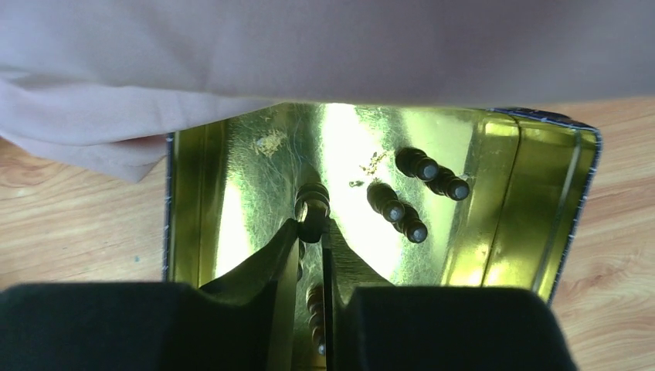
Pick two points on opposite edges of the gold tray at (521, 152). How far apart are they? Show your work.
Actual size ≈ 16.9 cm
Edges: (169, 189), (581, 207)
Size in the image = √((581 − 169)² + (207 − 189)²) = 412 px
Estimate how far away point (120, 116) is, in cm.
9.8
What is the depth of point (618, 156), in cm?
19.4
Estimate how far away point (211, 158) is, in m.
0.169
